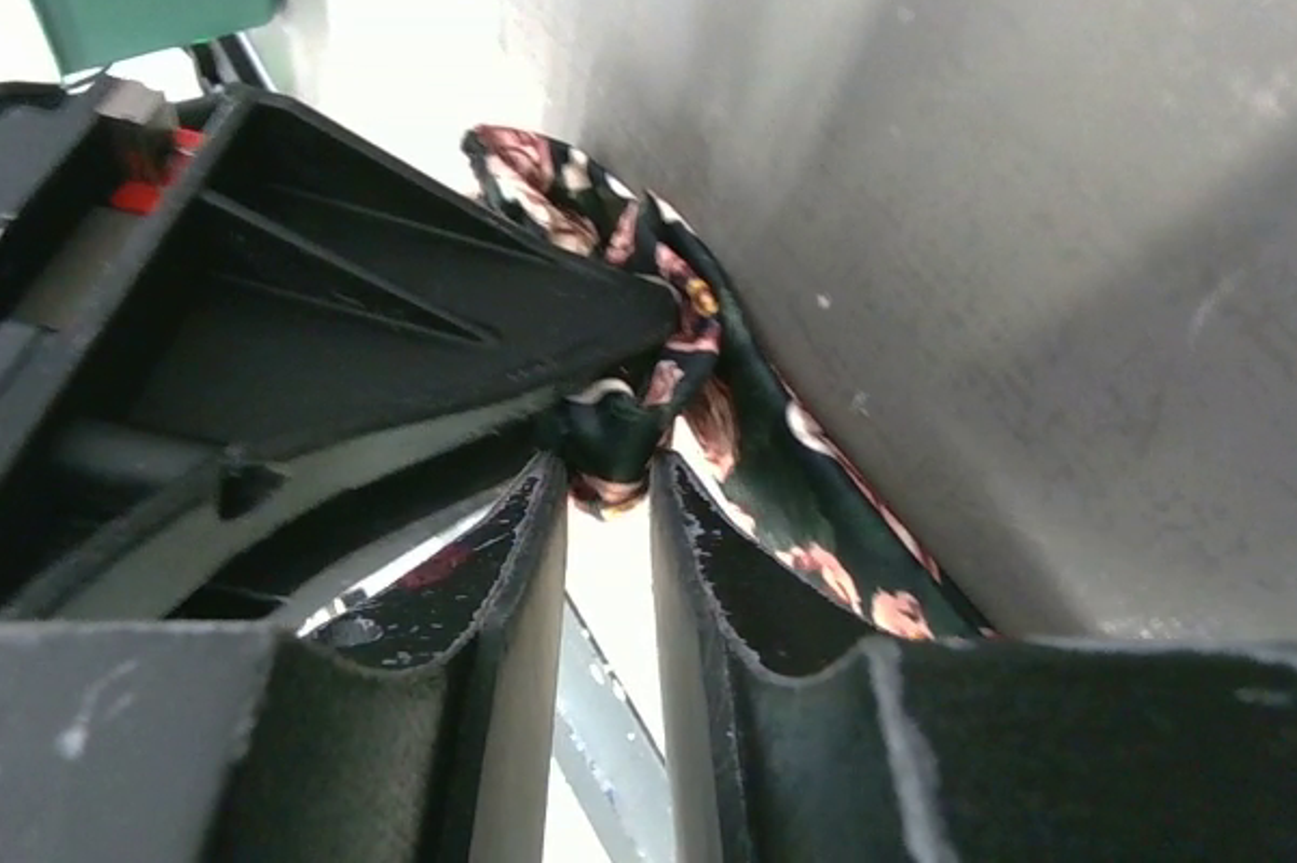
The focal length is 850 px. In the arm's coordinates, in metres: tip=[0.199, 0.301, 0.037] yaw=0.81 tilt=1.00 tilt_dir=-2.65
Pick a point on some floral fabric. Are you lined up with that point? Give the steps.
Floral fabric: pixel (790, 490)
Going straight down, the gripper lands at: (705, 423)
Error right in the image ≈ 0.023 m
Error up in the image ≈ 0.002 m
Image right, in the arm's axes = (cos(yaw), sin(yaw)) = (cos(0.81), sin(0.81)) = (0.689, 0.724)
Image up, in the arm's axes = (-sin(yaw), cos(yaw)) = (-0.724, 0.689)
Move = error right · image right + error up · image up = 0.023 · (0.689, 0.724) + 0.002 · (-0.724, 0.689) = (0.014, 0.018) m
Goal = tip + move = (0.199, 0.301) + (0.014, 0.018) = (0.213, 0.319) m
Length of the move = √(0.014² + 0.018²) = 0.023 m
Lined up (within 0.02 m)? 0.023 ≥ 0.02, so no
